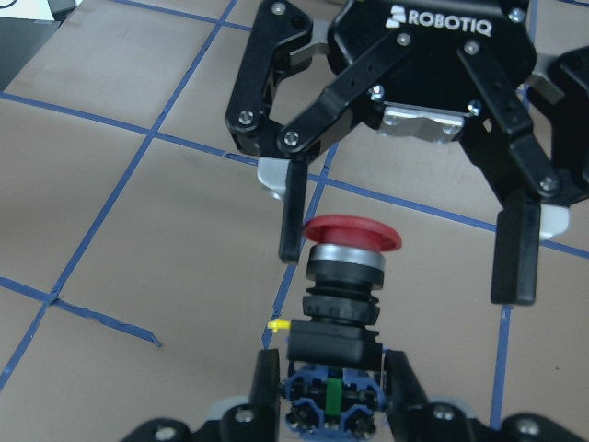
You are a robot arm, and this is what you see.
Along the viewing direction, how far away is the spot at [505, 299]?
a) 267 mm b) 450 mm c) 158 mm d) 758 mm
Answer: c) 158 mm
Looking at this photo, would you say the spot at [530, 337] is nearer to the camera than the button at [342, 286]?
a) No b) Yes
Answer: a) No
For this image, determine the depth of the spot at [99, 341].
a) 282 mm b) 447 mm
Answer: b) 447 mm
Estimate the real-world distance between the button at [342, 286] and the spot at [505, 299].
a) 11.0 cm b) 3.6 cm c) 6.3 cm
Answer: c) 6.3 cm
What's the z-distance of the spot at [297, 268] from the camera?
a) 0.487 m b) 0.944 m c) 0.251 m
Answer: a) 0.487 m
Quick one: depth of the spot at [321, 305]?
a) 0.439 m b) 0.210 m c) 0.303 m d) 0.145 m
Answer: d) 0.145 m
